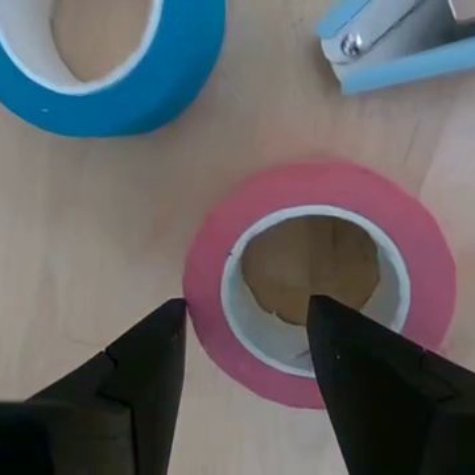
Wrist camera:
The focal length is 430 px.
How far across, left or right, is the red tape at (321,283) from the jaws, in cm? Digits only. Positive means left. -2.3
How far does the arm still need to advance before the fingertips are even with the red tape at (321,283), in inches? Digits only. 0.6
